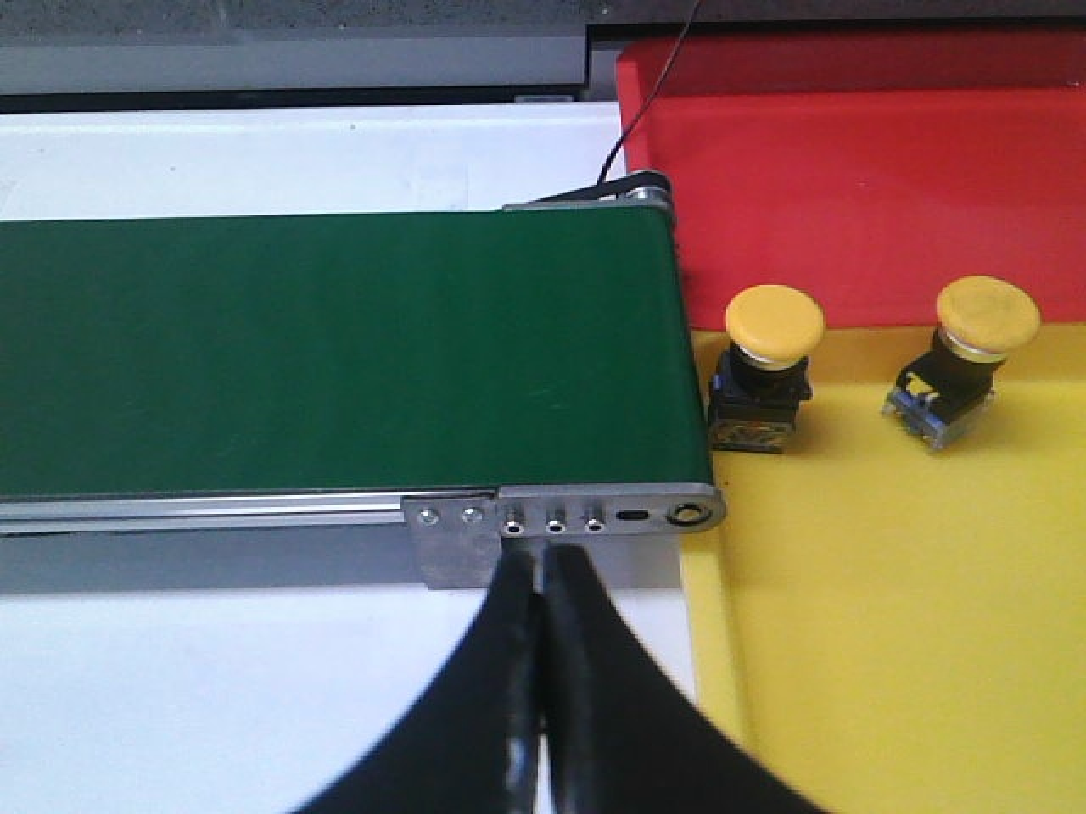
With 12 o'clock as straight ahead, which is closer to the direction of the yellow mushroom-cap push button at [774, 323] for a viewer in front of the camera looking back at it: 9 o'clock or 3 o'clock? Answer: 9 o'clock
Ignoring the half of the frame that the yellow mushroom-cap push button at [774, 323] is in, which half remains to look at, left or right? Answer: Left
